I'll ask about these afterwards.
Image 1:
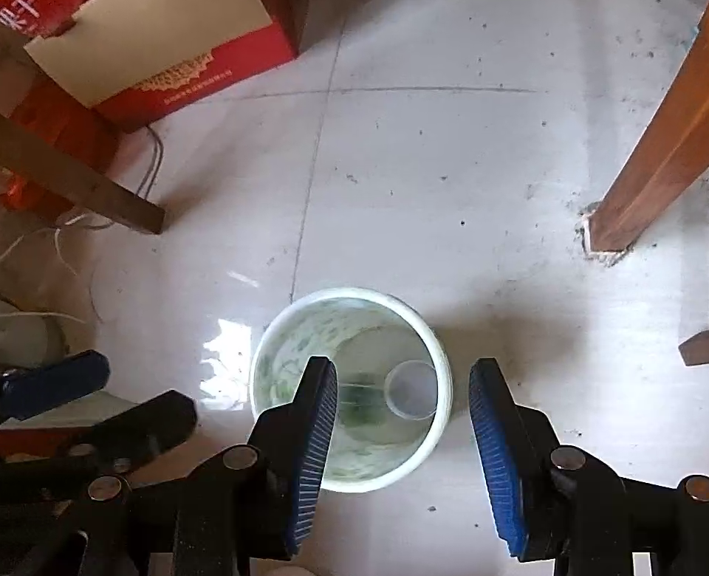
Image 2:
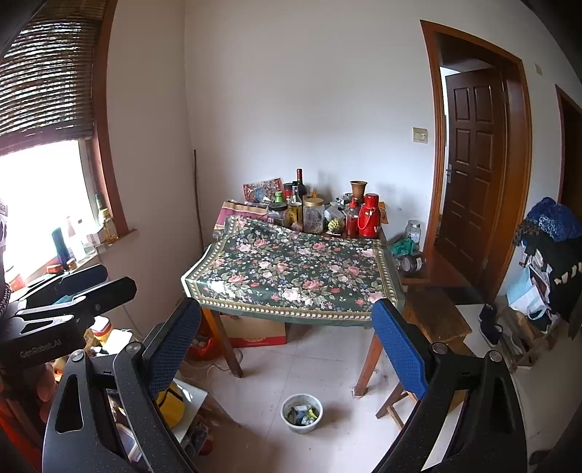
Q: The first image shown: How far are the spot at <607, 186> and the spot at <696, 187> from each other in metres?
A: 0.139 m.
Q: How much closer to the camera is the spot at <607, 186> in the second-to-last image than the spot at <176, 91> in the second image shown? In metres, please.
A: 0.554 m.
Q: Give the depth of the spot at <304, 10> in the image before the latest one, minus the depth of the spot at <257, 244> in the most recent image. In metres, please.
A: -0.273 m.
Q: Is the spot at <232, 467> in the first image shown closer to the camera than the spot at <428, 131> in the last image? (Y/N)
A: Y.
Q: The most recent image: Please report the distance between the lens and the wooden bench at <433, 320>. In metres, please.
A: 0.780 m.
